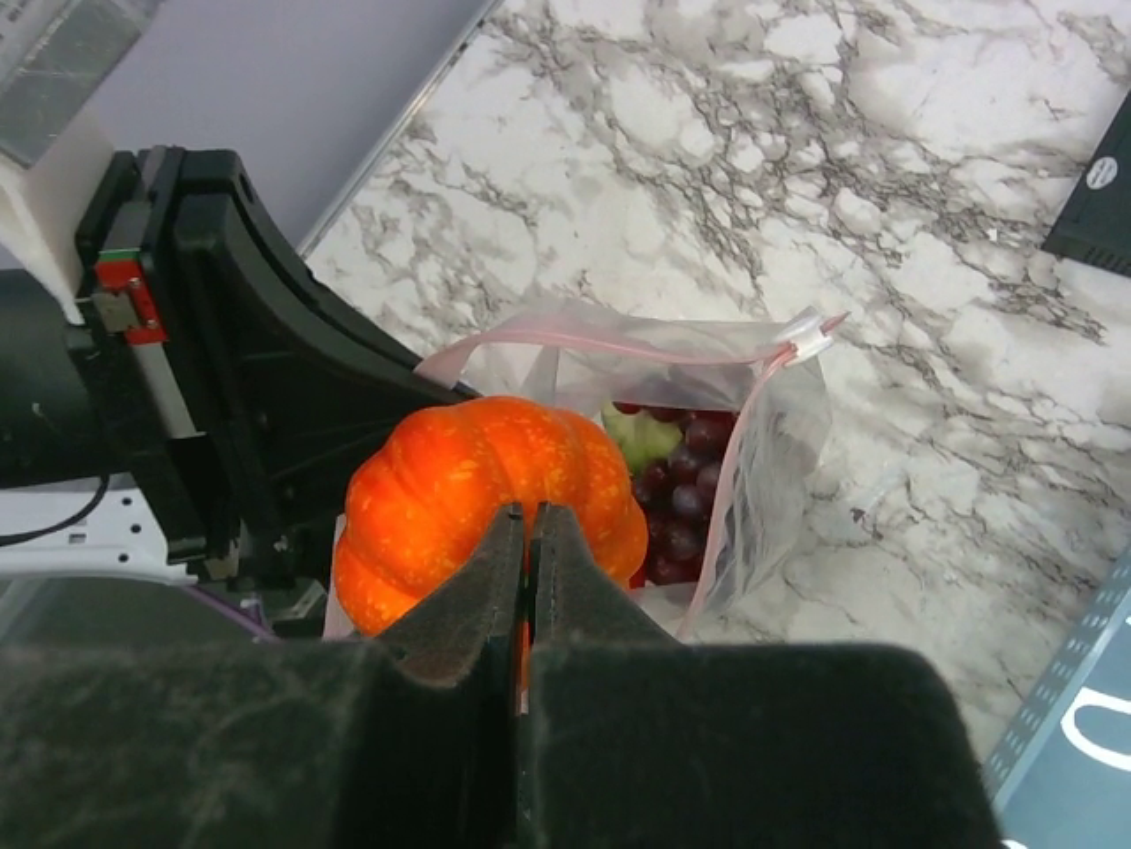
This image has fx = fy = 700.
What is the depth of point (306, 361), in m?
0.19
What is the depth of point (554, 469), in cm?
16.1
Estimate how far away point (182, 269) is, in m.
0.15
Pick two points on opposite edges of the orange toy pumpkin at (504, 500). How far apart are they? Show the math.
Actual span ≈ 7.1 cm
Opposite edges: (344, 532), (628, 476)
Span in the image = √((628 − 344)² + (532 − 476)²) = 289 px
